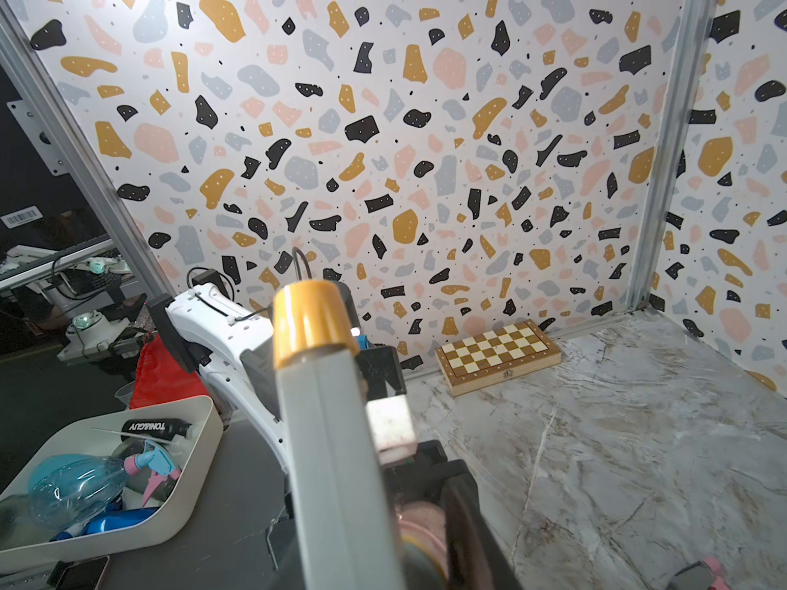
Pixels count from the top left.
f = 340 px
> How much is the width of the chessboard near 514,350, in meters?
0.118 m
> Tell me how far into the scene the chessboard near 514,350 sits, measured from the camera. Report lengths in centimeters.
73.9 cm
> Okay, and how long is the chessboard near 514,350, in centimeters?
24.1 cm
